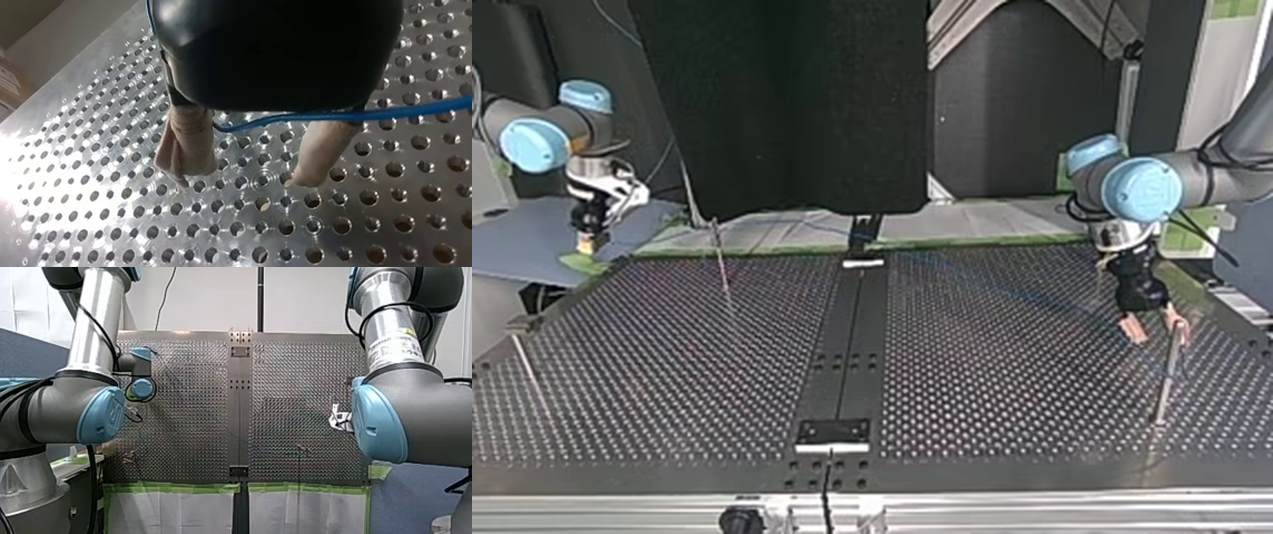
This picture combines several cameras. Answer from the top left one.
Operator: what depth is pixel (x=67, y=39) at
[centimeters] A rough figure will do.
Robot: 186 cm.
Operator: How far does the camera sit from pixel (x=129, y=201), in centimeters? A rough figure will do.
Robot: 23 cm.
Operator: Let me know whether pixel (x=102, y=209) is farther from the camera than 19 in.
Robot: No.
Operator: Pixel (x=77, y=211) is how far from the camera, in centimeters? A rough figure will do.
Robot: 24 cm.
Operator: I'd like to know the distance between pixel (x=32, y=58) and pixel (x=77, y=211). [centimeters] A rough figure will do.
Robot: 204 cm.
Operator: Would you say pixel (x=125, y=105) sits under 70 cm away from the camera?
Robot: Yes.
